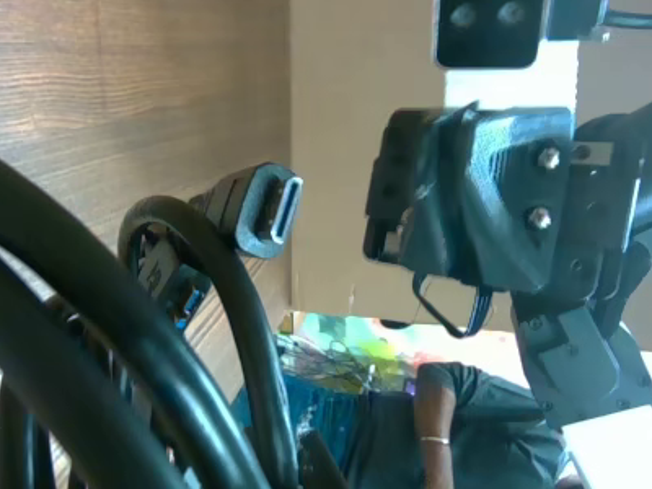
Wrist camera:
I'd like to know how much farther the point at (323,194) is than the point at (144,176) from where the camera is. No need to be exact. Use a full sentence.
The difference in camera distance, the point at (323,194) minus the point at (144,176), is 44 cm.
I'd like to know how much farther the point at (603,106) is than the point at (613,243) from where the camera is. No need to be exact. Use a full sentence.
The difference in camera distance, the point at (603,106) minus the point at (613,243), is 55 cm.
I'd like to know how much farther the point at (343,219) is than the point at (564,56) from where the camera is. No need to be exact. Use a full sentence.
The difference in camera distance, the point at (343,219) minus the point at (564,56), is 67 cm.
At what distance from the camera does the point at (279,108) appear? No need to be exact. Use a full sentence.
From the lens, the point at (279,108) is about 78 cm away.
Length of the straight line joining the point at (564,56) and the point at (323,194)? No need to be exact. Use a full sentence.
The direct distance between the point at (564,56) and the point at (323,194) works out to 67 cm.
